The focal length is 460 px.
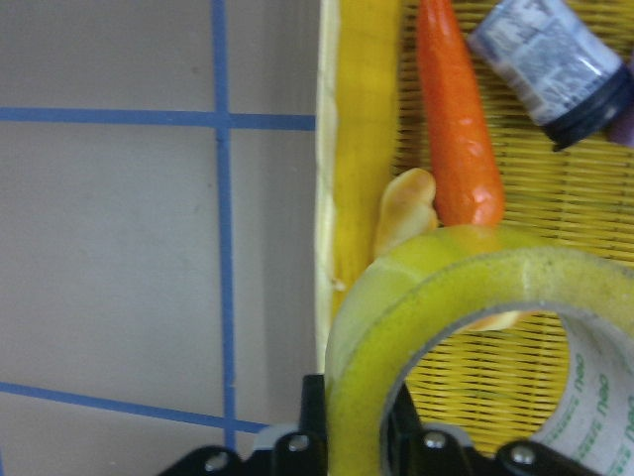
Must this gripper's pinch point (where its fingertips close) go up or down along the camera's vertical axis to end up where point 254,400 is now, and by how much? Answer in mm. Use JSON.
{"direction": "down", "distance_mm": 76}

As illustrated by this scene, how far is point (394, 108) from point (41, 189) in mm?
291

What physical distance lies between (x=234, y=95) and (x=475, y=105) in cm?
16.4

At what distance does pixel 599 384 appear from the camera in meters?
0.168

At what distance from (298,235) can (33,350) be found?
277 millimetres

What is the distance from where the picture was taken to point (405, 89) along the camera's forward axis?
0.288 meters

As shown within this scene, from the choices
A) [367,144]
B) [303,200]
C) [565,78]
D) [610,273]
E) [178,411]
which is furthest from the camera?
[178,411]

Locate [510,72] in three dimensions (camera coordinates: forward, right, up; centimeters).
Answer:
(25.8, 10.6, 9.2)

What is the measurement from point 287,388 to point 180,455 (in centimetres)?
12.8

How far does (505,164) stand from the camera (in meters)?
0.293

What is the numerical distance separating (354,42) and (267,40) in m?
0.074

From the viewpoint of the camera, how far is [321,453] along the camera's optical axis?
11.0 cm

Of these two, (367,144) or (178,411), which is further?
(178,411)

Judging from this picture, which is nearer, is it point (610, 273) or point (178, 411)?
point (610, 273)

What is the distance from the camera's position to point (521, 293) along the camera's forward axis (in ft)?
0.412

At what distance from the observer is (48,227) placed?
379mm

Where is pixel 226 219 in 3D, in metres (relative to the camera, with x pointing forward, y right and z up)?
(0.346, -0.073, 0.011)

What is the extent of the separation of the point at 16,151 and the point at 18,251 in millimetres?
86

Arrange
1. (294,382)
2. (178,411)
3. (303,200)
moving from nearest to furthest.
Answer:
(303,200) < (294,382) < (178,411)

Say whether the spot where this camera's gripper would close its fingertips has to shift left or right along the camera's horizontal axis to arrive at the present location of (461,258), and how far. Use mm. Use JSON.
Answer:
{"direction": "right", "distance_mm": 28}

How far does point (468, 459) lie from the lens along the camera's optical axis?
0.352ft

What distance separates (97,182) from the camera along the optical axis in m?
0.360

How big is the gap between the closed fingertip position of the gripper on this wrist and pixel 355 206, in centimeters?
14.7

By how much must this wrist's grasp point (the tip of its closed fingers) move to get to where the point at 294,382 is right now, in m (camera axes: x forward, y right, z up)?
(0.207, -0.033, -0.058)

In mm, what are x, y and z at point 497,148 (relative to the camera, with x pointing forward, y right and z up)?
(292, 111, 55)

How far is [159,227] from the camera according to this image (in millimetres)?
358

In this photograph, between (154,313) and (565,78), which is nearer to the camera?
(565,78)
